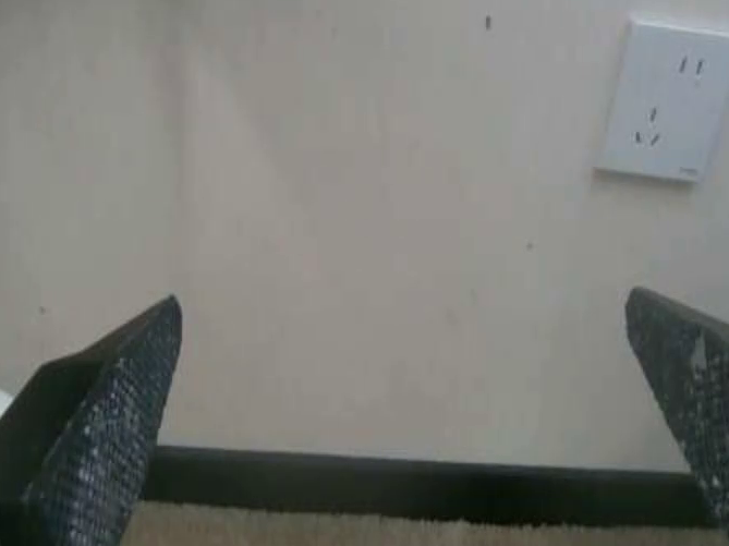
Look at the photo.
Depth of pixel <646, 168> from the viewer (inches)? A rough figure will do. Maybe 17 inches.
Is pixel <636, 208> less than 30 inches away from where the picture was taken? yes
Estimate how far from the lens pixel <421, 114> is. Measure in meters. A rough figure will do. Looks like 0.42 meters.
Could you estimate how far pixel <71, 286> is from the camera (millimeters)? Approximately 471 millimeters.
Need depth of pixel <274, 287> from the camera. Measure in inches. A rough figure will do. The depth is 19 inches.
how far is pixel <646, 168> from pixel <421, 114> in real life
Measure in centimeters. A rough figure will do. My estimate is 19 centimeters.
